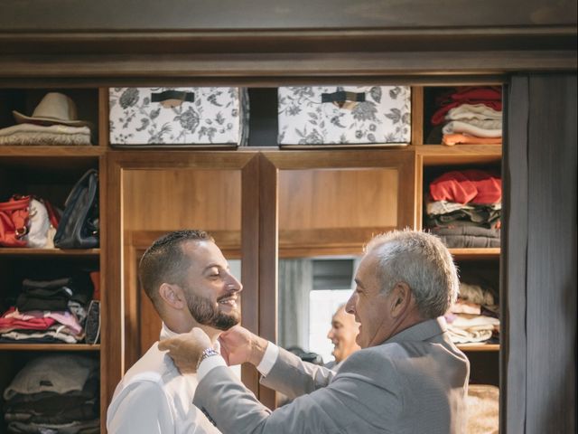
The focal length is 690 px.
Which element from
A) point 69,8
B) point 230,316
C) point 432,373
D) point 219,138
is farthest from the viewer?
point 219,138

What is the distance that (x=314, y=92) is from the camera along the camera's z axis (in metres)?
2.75

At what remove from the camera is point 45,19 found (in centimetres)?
108

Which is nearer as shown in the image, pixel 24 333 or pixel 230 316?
pixel 230 316

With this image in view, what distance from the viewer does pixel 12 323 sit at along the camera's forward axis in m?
2.93

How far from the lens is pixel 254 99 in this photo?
123 inches

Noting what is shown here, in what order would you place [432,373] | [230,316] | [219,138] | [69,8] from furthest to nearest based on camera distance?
[219,138] → [230,316] → [432,373] → [69,8]

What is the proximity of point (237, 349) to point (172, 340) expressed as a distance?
0.49 meters

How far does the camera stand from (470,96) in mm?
2875

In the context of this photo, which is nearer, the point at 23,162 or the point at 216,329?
the point at 216,329

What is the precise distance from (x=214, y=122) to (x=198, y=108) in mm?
83

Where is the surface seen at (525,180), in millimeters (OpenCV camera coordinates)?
(396, -61, 1162)

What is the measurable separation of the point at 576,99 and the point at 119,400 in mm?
1225

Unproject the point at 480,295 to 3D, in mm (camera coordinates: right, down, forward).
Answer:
(810, 331, 2939)

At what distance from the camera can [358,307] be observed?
168cm

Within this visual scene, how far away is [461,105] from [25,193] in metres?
2.07

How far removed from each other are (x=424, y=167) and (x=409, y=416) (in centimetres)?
181

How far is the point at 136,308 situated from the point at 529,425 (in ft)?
6.45

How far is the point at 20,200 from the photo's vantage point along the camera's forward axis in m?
2.96

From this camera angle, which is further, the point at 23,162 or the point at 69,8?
the point at 23,162

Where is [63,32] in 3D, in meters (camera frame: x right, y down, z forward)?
(-0.35, -0.29, 1.08)

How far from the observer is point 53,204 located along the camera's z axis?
11.1ft

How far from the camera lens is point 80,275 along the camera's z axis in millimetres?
3133
